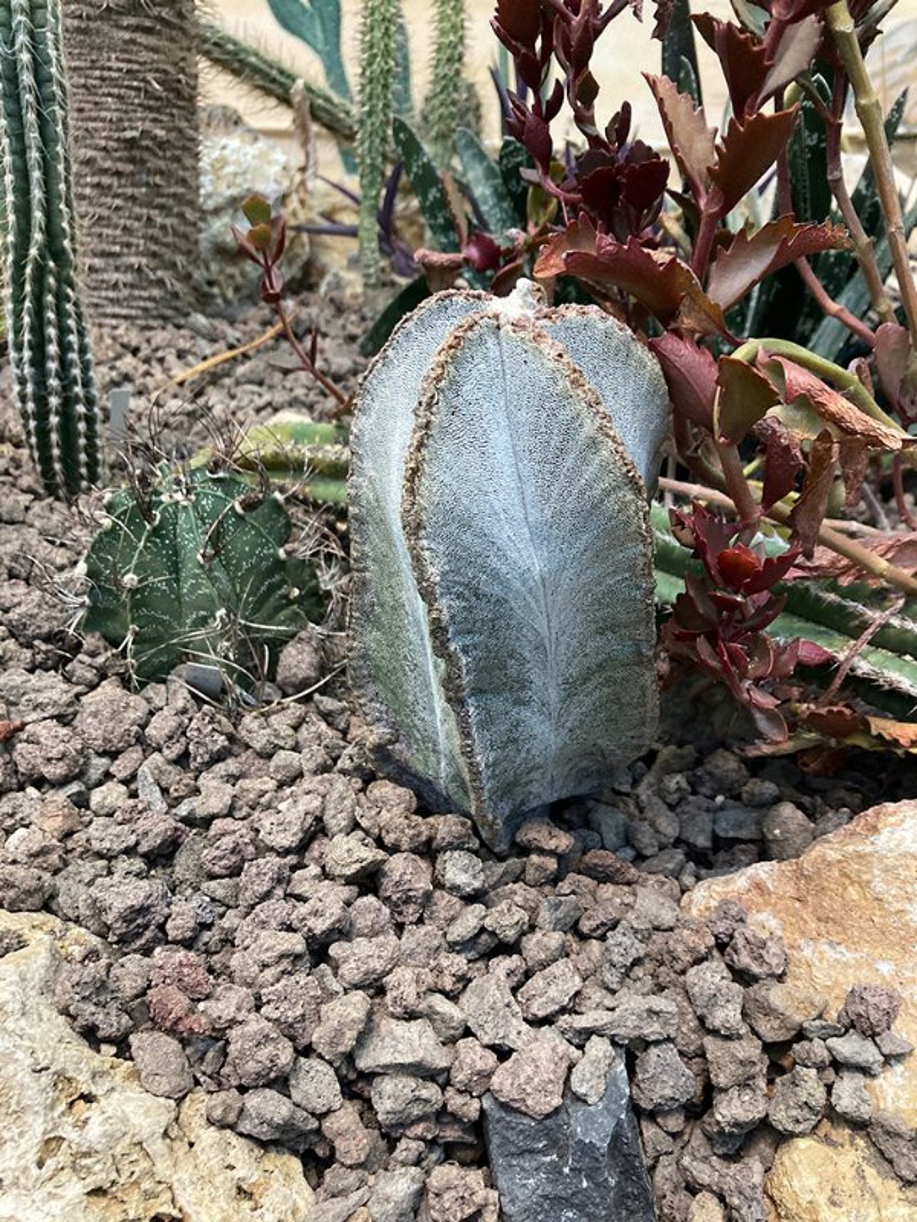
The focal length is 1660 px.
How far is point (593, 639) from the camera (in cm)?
73.5
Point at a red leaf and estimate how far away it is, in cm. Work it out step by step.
Location: (633, 277)
Opposite edges: (550, 240), (725, 321)
Apparent span = √((725 - 550)² + (321 - 240)²) = 193 px
True span ≈ 7.9 cm
Distance = focal length · true span / apparent span = 1660 · 7.9 / 193 = 67.9 cm
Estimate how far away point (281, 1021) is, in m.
0.69
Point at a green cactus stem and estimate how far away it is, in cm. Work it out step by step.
Location: (506, 552)
Opposite edges: (502, 845), (524, 281)
Apparent span = √((524 - 502)² + (845 - 281)²) = 564 px
True span ≈ 24.1 cm
Distance = focal length · true span / apparent span = 1660 · 24.1 / 564 = 70.9 cm
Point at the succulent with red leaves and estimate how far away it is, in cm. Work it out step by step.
Location: (735, 614)
Opposite edges: (696, 501), (778, 740)
Apparent span = √((778 - 696)² + (740 - 501)²) = 253 px
True span ≈ 11.2 cm
Distance = focal length · true span / apparent span = 1660 · 11.2 / 253 = 73.5 cm
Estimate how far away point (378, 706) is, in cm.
78.9
